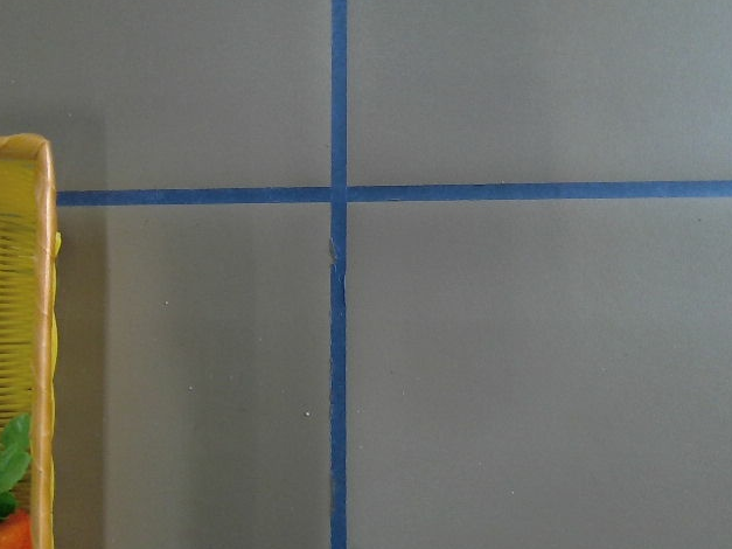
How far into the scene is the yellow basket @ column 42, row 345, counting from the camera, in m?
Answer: Approx. 0.287 m
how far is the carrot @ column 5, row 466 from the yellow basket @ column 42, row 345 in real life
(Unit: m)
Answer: Approx. 0.095 m
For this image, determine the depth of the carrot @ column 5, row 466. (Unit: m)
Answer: Approx. 0.322 m
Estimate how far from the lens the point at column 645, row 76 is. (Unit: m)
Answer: Approx. 0.338 m
